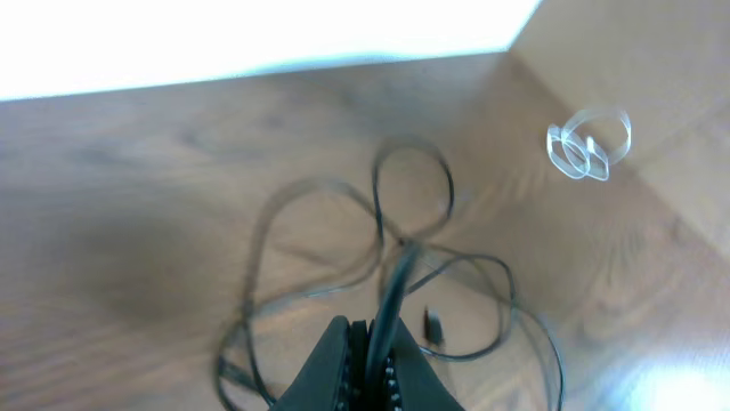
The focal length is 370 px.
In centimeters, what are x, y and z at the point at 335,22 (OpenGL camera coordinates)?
(-4.8, 27.5, -55.1)

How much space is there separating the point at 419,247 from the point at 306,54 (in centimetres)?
34.5

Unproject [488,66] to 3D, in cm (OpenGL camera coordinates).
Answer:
(27.5, 31.7, -84.0)

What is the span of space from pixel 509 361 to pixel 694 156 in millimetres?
621

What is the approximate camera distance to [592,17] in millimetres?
774

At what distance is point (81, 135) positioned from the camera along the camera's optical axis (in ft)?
1.279

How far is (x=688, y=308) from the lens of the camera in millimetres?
596

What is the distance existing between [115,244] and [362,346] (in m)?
0.346

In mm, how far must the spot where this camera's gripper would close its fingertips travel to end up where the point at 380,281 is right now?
330

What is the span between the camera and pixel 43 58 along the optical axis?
37.7 cm

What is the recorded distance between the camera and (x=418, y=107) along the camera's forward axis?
0.644 m

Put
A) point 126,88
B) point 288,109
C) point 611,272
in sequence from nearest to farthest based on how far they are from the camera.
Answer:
point 126,88 → point 288,109 → point 611,272

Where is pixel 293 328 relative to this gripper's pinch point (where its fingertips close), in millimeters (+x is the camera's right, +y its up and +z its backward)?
(-71, -84, -261)

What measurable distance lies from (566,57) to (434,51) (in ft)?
1.064

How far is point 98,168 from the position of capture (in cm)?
37.6

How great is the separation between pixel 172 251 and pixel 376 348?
335 millimetres

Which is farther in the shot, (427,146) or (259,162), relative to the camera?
(427,146)

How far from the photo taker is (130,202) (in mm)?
368

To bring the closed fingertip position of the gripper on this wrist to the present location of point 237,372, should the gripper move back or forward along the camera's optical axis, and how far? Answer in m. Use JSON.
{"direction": "forward", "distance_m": 0.222}

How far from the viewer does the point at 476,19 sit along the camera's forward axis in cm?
75.3

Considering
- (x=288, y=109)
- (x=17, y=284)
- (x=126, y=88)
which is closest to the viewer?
(x=17, y=284)

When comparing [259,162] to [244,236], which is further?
[259,162]

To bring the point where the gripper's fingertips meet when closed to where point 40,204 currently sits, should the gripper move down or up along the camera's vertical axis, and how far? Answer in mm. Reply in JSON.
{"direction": "up", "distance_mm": 35}

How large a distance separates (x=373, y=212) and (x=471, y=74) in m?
0.477

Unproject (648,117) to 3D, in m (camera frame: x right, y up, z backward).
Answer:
(0.574, 0.182, -0.751)

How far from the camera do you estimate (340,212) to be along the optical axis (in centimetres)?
45.5
